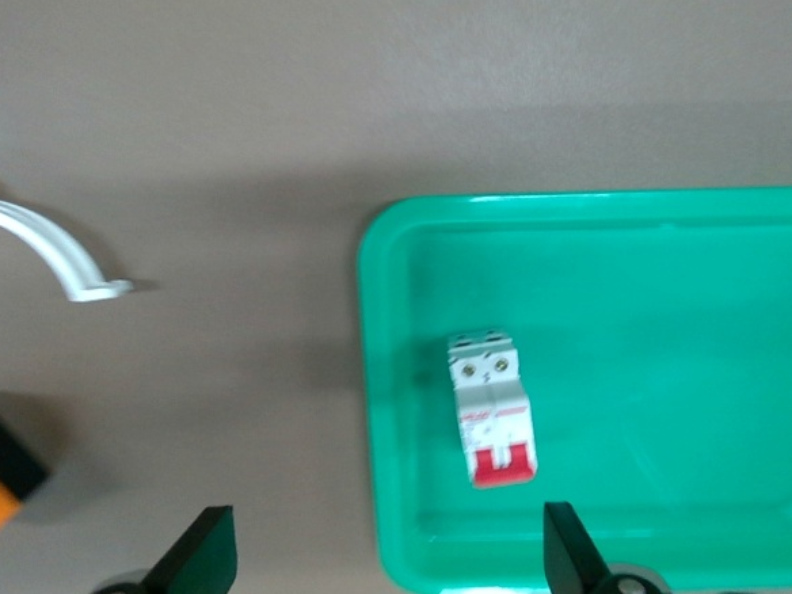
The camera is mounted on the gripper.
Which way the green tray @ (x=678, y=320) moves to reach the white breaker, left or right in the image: left.
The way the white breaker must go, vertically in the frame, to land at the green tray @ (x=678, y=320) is up.
